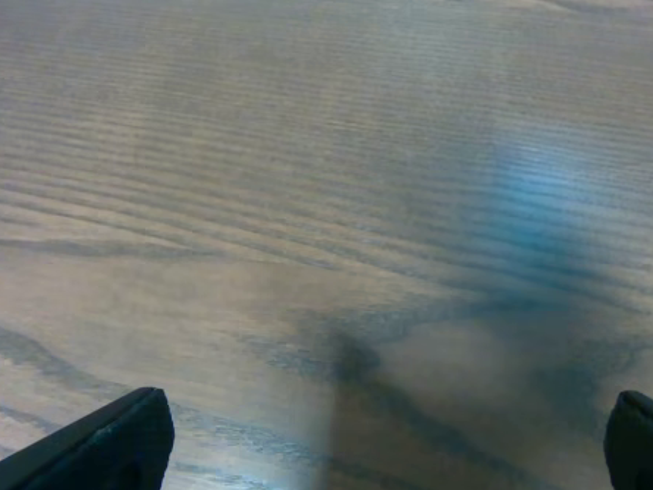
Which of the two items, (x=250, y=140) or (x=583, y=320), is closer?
(x=583, y=320)

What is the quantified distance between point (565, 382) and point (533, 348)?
17 millimetres

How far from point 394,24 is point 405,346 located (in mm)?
188

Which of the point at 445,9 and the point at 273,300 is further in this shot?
the point at 445,9

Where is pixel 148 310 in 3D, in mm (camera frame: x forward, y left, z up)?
(216, 76, -28)

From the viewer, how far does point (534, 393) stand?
0.174m

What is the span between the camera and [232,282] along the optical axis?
0.707 feet

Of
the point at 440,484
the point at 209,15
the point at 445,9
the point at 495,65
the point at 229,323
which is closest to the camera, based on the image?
the point at 440,484

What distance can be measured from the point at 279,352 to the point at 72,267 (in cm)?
10.7

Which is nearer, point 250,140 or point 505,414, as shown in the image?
point 505,414

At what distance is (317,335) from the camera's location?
19.9 centimetres

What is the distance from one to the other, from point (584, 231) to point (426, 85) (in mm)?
111

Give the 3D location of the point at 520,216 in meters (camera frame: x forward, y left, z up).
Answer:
(0.208, -0.088, 0.013)

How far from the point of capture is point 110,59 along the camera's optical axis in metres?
0.291

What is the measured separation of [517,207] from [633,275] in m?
0.057

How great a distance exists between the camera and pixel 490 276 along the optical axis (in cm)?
19.8

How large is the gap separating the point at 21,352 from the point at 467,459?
18.9 cm

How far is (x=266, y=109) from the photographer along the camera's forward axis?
257 mm

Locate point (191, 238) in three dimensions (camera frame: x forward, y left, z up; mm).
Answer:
(229, 61, 3)

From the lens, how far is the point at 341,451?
0.178m

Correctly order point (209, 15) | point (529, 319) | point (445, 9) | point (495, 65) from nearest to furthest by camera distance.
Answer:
1. point (529, 319)
2. point (495, 65)
3. point (445, 9)
4. point (209, 15)

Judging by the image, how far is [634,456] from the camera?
0.253 ft

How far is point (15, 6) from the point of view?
32.5cm
